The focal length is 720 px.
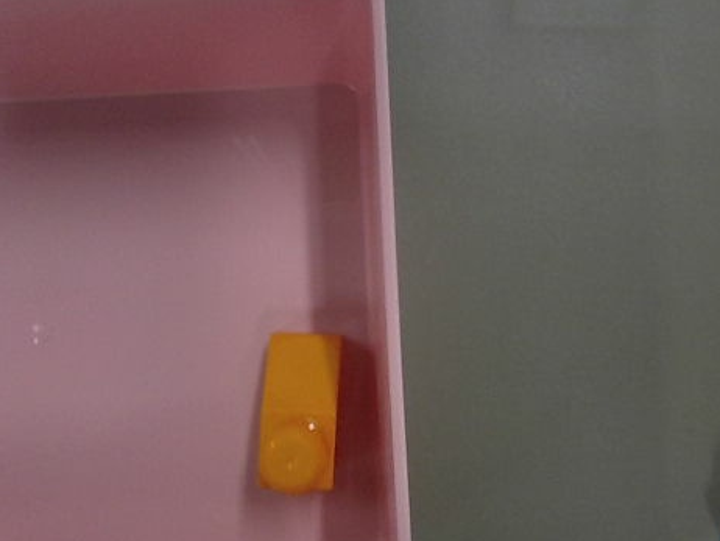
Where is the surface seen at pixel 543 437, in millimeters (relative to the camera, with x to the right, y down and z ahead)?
(84, 77, 327)

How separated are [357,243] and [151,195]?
97 mm

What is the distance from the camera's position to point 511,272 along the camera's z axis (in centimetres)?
33.1

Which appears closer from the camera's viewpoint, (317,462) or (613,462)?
(317,462)

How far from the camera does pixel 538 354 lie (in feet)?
1.080

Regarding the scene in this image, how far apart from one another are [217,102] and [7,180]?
0.103m

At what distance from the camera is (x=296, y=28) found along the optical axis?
282 mm

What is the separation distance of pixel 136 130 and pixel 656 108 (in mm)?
242

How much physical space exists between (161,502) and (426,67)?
0.234 meters

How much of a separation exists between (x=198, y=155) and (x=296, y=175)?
4.6cm

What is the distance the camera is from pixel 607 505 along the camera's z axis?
0.325m

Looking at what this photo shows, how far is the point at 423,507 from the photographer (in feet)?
1.073

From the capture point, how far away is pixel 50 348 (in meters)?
0.335

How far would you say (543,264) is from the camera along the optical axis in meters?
0.331

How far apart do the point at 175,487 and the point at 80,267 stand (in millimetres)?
110

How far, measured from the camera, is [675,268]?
0.329 meters

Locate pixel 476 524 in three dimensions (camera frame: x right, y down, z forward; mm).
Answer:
(53, 116, 326)

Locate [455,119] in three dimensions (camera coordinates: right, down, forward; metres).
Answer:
(0.045, -0.070, 0.335)

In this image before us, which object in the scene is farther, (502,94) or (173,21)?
(502,94)

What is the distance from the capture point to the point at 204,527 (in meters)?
0.329

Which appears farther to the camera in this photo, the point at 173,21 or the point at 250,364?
the point at 250,364
